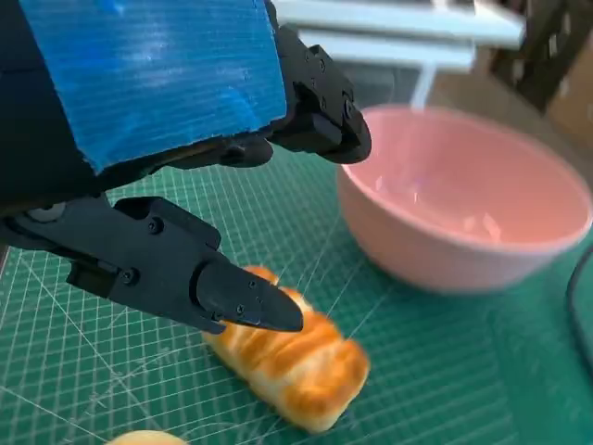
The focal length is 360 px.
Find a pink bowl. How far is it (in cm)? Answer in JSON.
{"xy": [460, 204], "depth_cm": 36.0}
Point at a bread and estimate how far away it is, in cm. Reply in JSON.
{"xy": [308, 373], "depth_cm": 18.2}
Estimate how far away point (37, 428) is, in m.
0.185
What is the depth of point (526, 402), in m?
0.226
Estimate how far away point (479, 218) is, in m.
0.344
